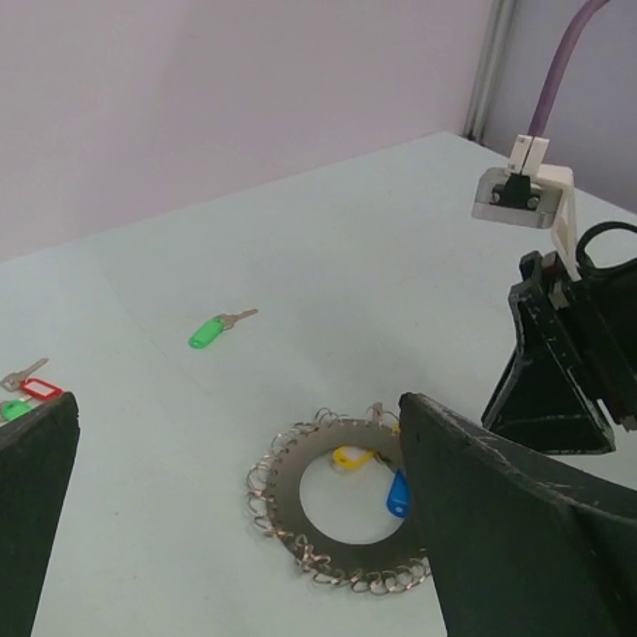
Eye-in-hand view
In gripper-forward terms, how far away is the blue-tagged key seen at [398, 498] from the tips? 99 millimetres
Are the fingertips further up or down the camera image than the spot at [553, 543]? up
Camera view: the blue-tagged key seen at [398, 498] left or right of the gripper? right
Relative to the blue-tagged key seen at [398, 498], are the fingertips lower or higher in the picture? higher
